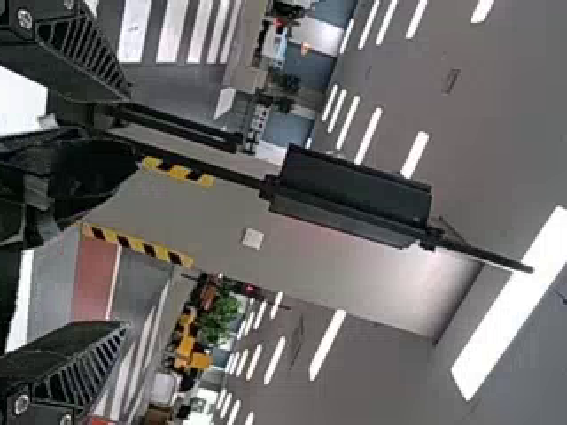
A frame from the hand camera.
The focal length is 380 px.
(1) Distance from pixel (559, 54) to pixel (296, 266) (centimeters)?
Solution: around 220.9 cm
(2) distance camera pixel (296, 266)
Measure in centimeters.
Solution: around 263.2 cm
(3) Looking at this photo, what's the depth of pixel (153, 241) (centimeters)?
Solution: around 257.5 cm
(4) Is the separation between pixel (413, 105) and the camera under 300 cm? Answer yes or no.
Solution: no
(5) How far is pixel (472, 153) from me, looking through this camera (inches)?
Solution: around 126.2 in
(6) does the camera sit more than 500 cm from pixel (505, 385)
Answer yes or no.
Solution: no
